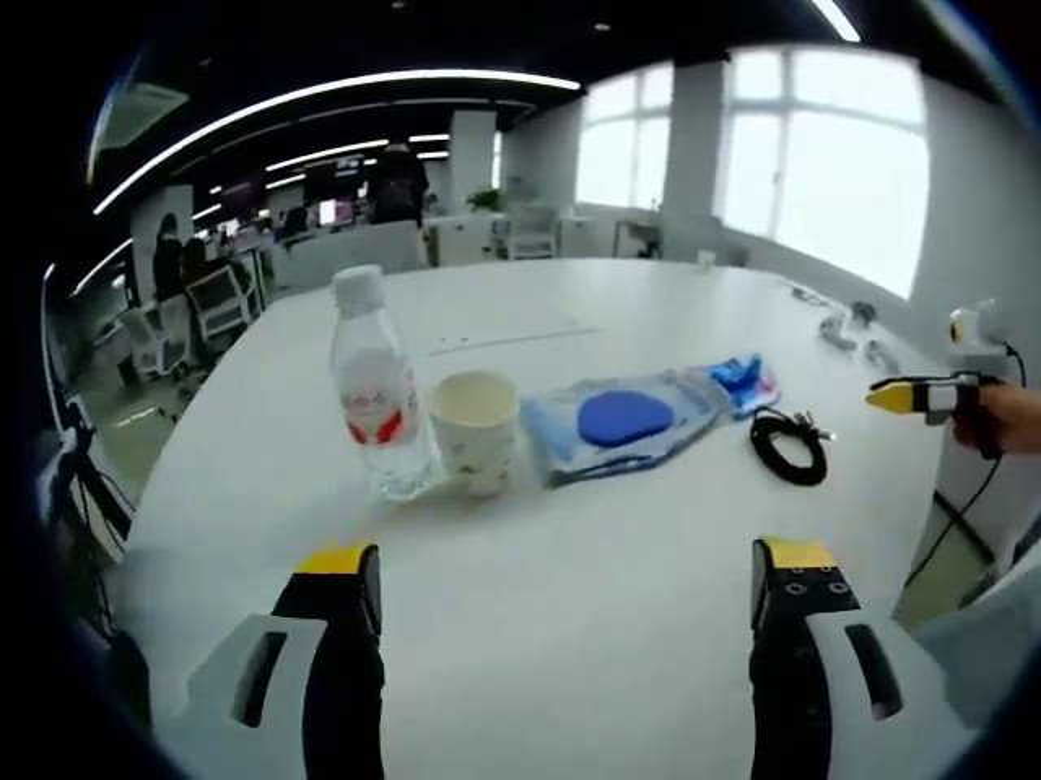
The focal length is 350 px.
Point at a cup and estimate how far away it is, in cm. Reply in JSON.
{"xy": [474, 431], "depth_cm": 21.7}
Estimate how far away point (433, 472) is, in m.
0.284
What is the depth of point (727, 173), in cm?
204.4
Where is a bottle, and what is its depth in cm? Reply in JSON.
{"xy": [379, 407], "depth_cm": 20.0}
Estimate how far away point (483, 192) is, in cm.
306.8
